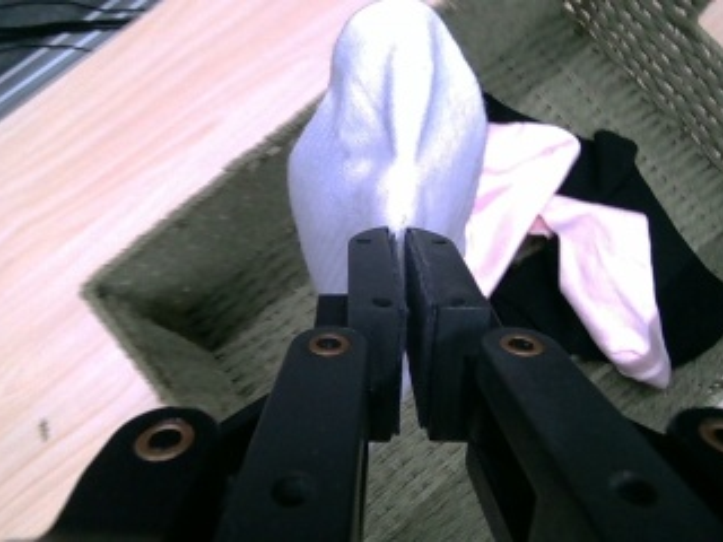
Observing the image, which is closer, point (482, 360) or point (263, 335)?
point (482, 360)

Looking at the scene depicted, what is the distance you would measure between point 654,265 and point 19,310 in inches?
18.12

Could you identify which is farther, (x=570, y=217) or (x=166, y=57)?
(x=166, y=57)

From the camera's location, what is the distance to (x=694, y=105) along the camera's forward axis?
0.341 meters

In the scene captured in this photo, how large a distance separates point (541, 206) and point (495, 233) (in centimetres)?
3.7

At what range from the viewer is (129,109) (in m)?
0.386

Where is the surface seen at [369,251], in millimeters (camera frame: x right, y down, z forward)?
(2, -4, 104)

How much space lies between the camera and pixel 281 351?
34.6cm

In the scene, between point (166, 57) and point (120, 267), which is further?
point (166, 57)

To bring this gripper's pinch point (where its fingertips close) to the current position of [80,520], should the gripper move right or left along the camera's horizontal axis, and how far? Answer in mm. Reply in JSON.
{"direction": "left", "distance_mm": 39}

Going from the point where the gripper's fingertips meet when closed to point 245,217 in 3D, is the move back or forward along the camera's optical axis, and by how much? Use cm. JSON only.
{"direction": "forward", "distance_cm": 18.8}

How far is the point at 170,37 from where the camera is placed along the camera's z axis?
39.5 centimetres

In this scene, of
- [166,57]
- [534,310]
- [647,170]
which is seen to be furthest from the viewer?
[166,57]

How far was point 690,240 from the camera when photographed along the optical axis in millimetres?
352

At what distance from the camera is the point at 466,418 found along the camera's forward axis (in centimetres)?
8.7

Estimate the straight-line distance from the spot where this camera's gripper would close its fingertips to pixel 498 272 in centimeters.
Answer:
23.1

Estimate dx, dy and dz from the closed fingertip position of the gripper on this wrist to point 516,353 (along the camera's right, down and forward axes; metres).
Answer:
(0.013, 0.010, -0.037)

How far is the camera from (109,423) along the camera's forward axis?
34.6 cm

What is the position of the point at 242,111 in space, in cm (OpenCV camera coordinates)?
(-9.2, -12.4, 38.3)

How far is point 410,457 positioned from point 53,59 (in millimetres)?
1233

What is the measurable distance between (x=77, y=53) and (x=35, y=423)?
1.063m

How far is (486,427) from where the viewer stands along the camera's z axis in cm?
8.0

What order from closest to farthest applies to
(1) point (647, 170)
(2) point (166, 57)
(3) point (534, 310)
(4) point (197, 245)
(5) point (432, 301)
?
(5) point (432, 301) → (4) point (197, 245) → (3) point (534, 310) → (1) point (647, 170) → (2) point (166, 57)

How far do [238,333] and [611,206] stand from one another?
280 millimetres

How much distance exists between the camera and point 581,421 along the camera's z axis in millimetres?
59

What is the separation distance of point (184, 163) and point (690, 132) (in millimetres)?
382

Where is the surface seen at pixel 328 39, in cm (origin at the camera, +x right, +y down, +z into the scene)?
(-2.6, -18.5, 39.0)
